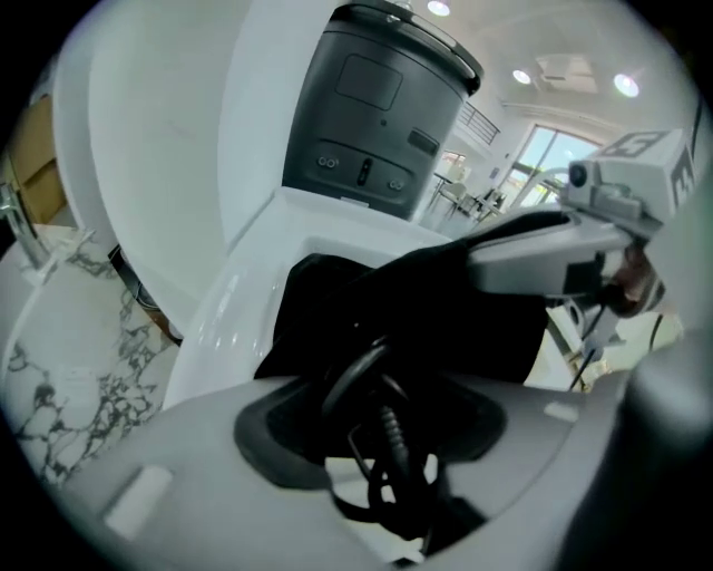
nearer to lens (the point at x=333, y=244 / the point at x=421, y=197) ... The point at x=333, y=244.
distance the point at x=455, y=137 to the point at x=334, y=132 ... 6.068 metres.
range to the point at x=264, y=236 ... 0.197 metres.
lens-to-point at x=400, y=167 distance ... 0.478 metres.
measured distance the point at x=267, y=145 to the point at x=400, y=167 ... 0.434 metres.
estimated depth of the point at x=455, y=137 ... 3.802 metres.
